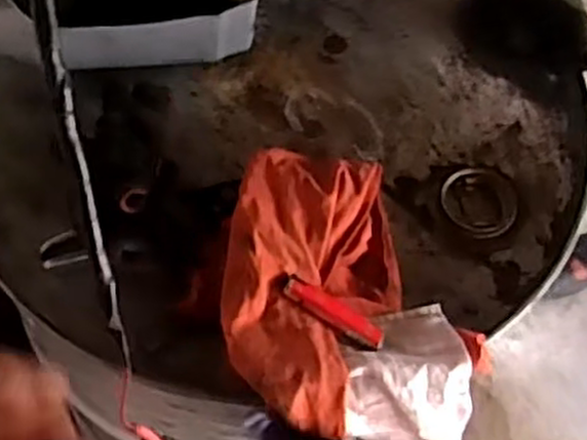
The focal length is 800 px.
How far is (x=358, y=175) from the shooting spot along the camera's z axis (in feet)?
2.195

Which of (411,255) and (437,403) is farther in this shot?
(411,255)

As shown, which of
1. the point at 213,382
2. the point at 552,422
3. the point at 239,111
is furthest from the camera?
the point at 552,422

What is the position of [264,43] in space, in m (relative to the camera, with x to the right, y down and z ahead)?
(-0.029, -0.170, 0.778)

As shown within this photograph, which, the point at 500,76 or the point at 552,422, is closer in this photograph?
the point at 500,76

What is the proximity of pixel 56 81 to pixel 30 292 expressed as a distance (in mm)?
481

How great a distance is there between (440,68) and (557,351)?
993 mm

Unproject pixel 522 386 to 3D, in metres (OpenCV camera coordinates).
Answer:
(0.436, 0.319, 1.581)

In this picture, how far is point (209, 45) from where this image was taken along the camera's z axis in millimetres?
717

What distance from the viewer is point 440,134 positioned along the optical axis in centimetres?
74.4

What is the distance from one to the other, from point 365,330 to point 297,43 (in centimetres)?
31.1

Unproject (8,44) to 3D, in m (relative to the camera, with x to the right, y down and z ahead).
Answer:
(-0.245, -0.152, 0.676)

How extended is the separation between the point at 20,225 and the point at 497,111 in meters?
0.440

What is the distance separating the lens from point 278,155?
25.88 inches

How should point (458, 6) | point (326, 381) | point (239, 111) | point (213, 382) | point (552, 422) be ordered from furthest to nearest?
point (552, 422) > point (458, 6) > point (239, 111) > point (213, 382) > point (326, 381)

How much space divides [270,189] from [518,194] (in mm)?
217

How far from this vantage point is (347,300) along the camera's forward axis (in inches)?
24.81

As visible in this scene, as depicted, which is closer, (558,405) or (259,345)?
(259,345)

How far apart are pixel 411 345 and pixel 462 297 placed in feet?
0.248

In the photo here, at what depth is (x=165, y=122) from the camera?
707mm

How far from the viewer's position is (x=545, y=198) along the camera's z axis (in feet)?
2.341

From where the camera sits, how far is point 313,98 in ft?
2.439

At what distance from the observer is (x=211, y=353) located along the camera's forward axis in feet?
2.018
